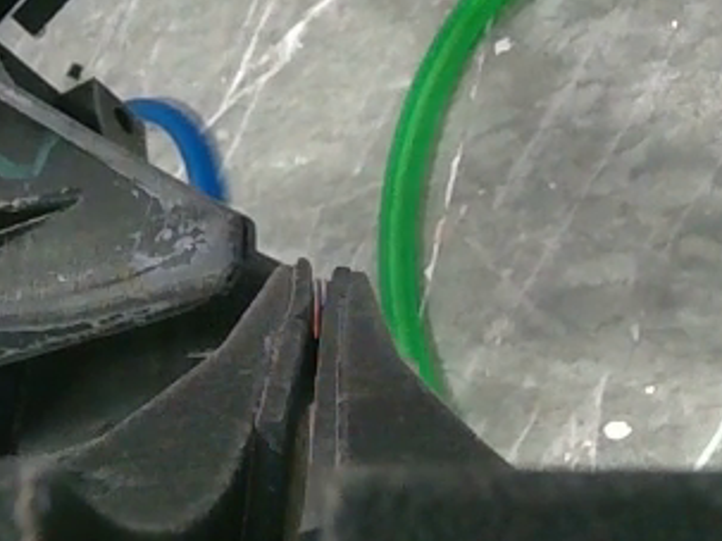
**Question:** How much distance lies between the surface at 358,454 and the surface at 468,411, point to point?
A) 455 mm B) 264 mm
**Answer:** B

**Question:** In the actual world, the surface at 596,194 is how far from the surface at 60,313?
A) 205 mm B) 379 mm
**Answer:** A

**Question:** Say the depth of the surface at 596,194.
A) 641 mm B) 325 mm C) 1262 mm
**Answer:** B

**Question:** If I drew a straight line from the surface at 203,320 to the surface at 584,291, how long would it be?
A) 83 mm B) 170 mm
**Answer:** B

